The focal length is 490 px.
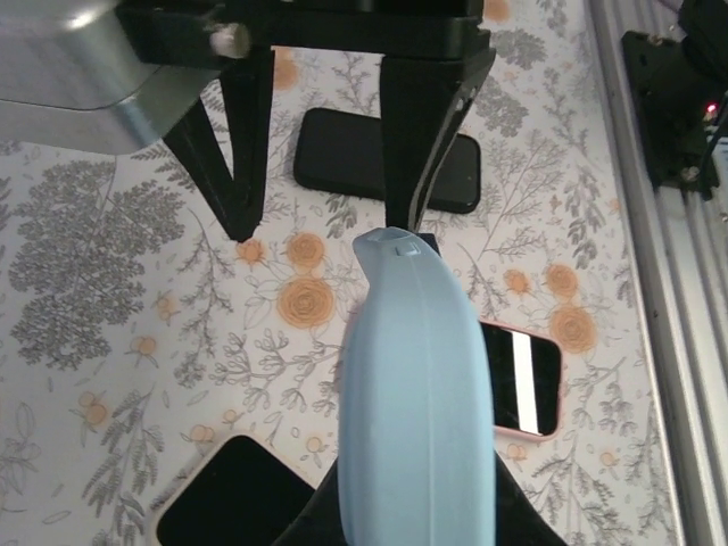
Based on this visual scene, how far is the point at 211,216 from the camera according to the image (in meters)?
0.37

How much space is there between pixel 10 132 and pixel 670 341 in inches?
16.72

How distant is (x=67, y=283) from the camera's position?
33.8cm

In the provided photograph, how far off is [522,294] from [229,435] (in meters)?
0.23

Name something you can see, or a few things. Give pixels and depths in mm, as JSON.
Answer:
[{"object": "phone case", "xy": [414, 388], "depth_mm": 66}]

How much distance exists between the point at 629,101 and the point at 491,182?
0.20 metres

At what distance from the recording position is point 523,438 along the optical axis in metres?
0.32

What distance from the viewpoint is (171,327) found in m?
0.33

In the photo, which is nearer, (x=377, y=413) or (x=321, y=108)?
(x=377, y=413)

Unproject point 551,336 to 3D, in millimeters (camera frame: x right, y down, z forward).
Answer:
(143, 48, 364)

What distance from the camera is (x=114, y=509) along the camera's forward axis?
0.947 feet

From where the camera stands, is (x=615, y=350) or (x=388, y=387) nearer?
(x=388, y=387)

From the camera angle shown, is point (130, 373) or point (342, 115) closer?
point (130, 373)

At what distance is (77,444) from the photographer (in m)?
0.30

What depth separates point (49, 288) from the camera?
0.34 meters

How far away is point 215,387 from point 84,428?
0.246 feet

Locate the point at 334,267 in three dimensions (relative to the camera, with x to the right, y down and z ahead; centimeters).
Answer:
(-2.0, -0.4, 36.6)

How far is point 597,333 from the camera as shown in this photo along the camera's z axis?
0.37 m
